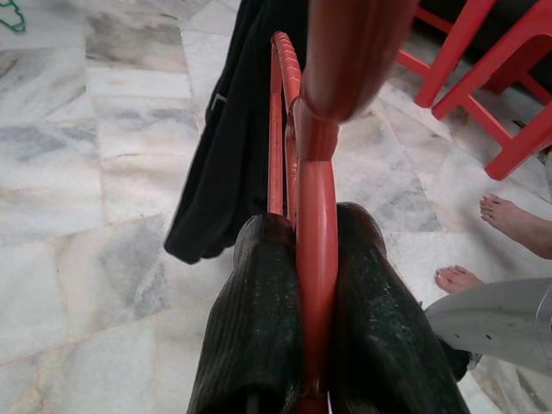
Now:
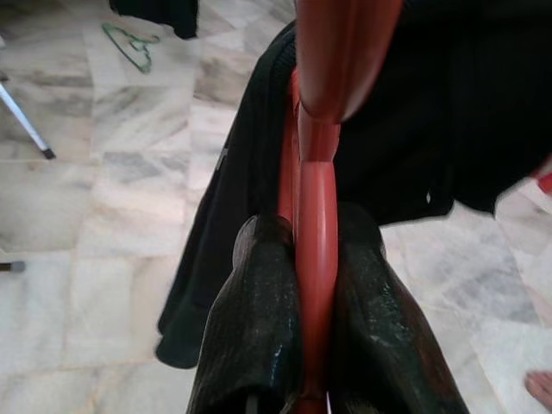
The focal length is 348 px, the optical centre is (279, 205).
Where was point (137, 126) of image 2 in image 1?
[24, 96]
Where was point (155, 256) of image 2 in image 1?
[77, 232]
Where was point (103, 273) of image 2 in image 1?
[19, 260]
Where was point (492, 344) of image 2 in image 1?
[408, 254]
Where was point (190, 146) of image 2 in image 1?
[94, 112]
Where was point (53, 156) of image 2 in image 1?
out of view
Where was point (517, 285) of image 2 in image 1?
[423, 201]
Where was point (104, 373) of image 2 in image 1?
[43, 358]
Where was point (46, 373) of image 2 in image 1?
out of view
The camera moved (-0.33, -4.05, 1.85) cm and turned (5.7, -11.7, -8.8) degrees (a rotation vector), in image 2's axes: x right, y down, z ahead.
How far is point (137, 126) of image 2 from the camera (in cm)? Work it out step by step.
Same point in image 1: (24, 96)
Lens distortion: small
Without the rotation = (24, 96) rotated by (-5.7, 11.7, 8.8) degrees = (139, 115)
Shift in y = 115 − 126 = -11 px
Pixels from centre = 115 − 205 = -90 px
Depth = (focal length × move down − pixels from centre × move ahead) ÷ shift = (348 × (-4.05) − (-90) × 1.85) ÷ (-11) = (-1409.4 − (-166.5)) ÷ (-11) = -1242.9 ÷ (-11) = 113.0 cm
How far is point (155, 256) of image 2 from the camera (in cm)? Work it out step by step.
Same point in image 1: (77, 232)
Lens distortion: small
Without the rotation = (77, 232) rotated by (-5.7, 11.7, 8.8) degrees = (158, 239)
Shift in y = 239 − 256 = -17 px
Pixels from centre = 239 − 205 = 34 px
Depth = (focal length × move down − pixels from centre × move ahead) ÷ shift = (348 × (-4.05) − 34 × 1.85) ÷ (-17) = (-1409.4 − 62.9) ÷ (-17) = -1472.3 ÷ (-17) = 86.6 cm
